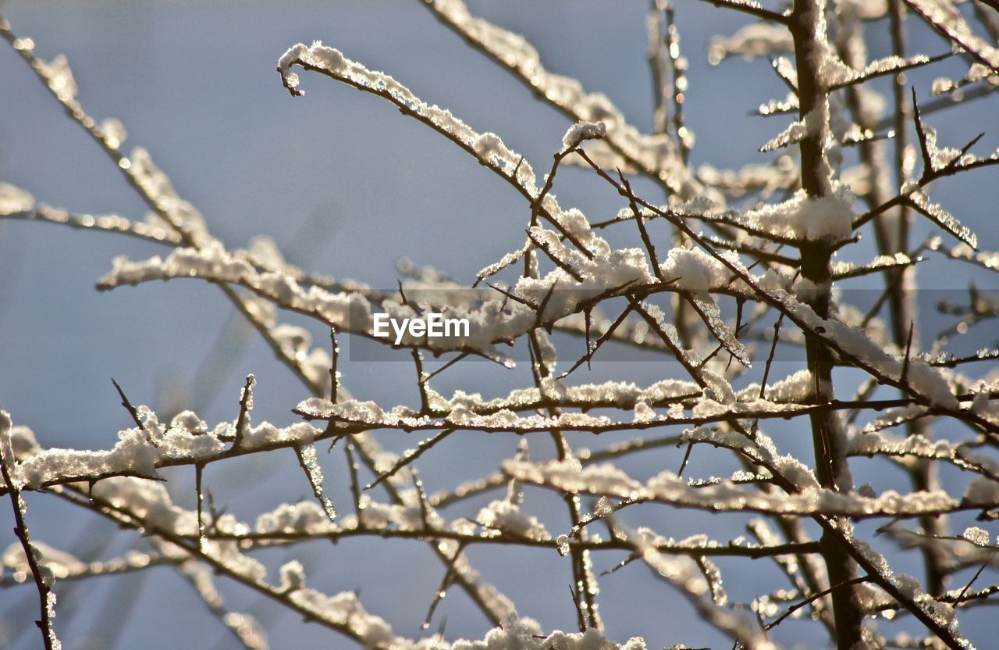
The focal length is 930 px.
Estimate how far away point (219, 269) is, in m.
0.495
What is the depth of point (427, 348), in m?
0.405
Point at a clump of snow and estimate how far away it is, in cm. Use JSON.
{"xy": [807, 217], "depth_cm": 46.7}
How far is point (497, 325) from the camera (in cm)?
41.5
